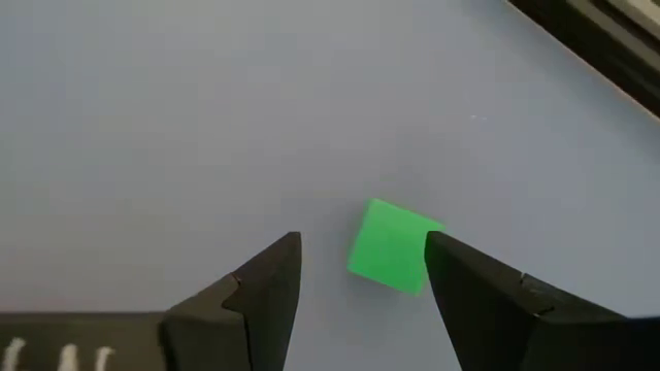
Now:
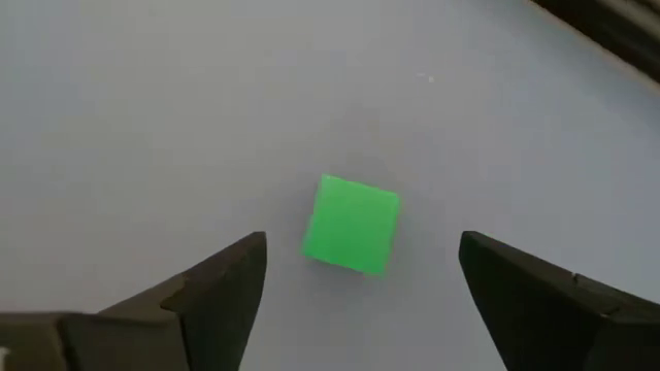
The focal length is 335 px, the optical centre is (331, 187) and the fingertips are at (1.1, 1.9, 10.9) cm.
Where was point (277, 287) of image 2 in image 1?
[322, 296]
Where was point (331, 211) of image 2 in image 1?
[375, 232]
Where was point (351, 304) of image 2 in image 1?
[388, 320]
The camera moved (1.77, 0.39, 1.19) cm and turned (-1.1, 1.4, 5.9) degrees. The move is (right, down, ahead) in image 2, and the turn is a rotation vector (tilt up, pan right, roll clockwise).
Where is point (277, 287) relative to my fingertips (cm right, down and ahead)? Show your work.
Same point in image 1: (322, 296)
Lens distortion: small
Without the rotation = (322, 296) rotated by (1.1, -1.4, -5.9) degrees = (325, 290)
Shift in x = 325 - 277 = 48 px
Pixels from centre = 325 - 331 = -6 px
Depth = (focal length * move right - pixels from centre * move ahead) / shift = (335 * 1.77 - (-6) * 1.19) / 48 = (592.95 - (-7.14)) / 48 = 600.09 / 48 = 12.5 cm
Right of the camera = (x - centre x) * depth / focal length = (277 - 331) * 12.5 / 335 = -2.0 cm
Down from the camera = (y - centre y) * depth / focal length = (287 - 187) * 12.5 / 335 = 3.7 cm
From the fingertips = (right, down, depth) - fingertips = (-2.0, 3.7, 12.5) - (1.1, 1.9, 10.9) = (-3.1, 1.8, 1.6) cm
Would closing now pinch that exact spot? no
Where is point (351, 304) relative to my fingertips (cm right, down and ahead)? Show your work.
Same point in image 1: (388, 320)
Lens distortion: small
Without the rotation = (388, 320) rotated by (1.1, -1.4, -5.9) degrees = (392, 306)
Shift in x = 392 - 351 = 41 px
Pixels from centre = 392 - 331 = 61 px
Depth = (focal length * move right - pixels from centre * move ahead) / shift = (335 * 1.77 - 61 * 1.19) / 41 = (592.95 - 72.59) / 41 = 520.36 / 41 = 12.7 cm
Right of the camera = (x - centre x) * depth / focal length = (351 - 331) * 12.7 / 335 = 0.8 cm
Down from the camera = (y - centre y) * depth / focal length = (304 - 187) * 12.7 / 335 = 4.4 cm
From the fingertips = (right, down, depth) - fingertips = (0.8, 4.4, 12.7) - (1.1, 1.9, 10.9) = (-0.3, 2.5, 1.8) cm
Would closing now pinch that exact spot? no
